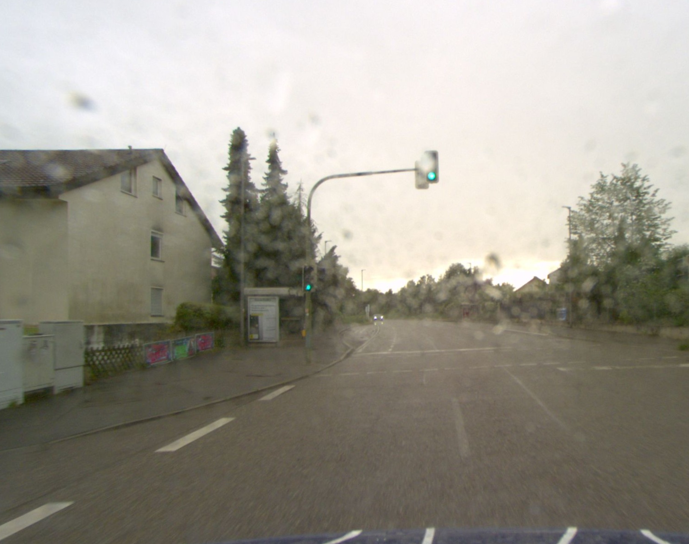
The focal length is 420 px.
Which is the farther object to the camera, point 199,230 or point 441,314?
point 441,314

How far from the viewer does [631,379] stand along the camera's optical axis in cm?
783

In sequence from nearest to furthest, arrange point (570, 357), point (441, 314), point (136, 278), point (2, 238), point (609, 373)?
point (609, 373) → point (570, 357) → point (2, 238) → point (136, 278) → point (441, 314)

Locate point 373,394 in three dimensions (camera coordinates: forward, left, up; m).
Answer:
(8.68, -0.68, -2.58)

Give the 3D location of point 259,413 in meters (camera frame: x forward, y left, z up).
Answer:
(7.84, 1.45, -2.58)

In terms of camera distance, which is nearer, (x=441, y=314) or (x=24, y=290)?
(x=24, y=290)

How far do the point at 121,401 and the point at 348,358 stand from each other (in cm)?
819

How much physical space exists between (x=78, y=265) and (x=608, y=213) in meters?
28.2

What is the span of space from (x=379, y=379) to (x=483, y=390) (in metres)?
3.33

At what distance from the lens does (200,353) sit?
16.3 meters

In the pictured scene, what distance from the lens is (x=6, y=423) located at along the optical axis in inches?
312

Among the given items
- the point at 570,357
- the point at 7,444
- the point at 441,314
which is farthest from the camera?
the point at 441,314

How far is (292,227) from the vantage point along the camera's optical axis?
25.6m

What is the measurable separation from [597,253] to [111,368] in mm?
25568

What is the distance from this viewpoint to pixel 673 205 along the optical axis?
22599 millimetres

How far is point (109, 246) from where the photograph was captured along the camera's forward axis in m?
20.3

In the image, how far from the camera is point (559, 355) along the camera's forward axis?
12.2 metres

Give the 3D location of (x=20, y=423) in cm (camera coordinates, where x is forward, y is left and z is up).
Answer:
(785, 510, -253)

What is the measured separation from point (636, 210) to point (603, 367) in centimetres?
1947

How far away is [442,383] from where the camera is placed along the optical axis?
8983 millimetres

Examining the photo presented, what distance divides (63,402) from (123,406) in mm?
1482

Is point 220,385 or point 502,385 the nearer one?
point 502,385

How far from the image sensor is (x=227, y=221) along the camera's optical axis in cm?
3181
